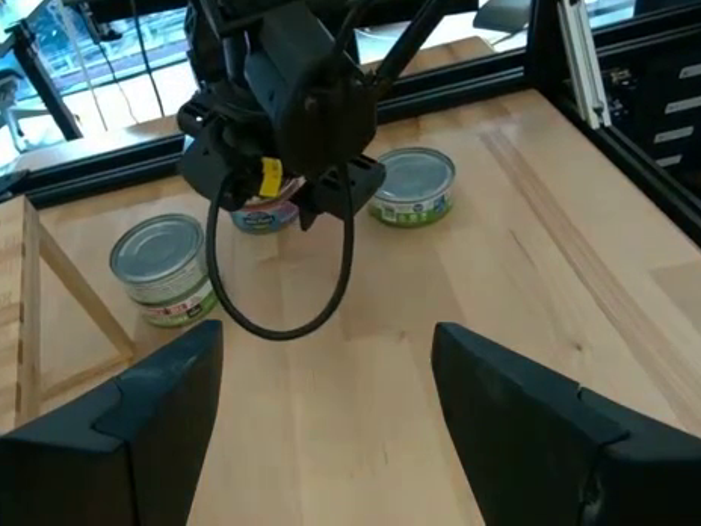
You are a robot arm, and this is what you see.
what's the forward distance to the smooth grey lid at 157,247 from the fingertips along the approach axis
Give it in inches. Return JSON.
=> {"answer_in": 11.9}
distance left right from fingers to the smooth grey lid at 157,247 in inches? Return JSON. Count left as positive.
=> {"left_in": 4.8}
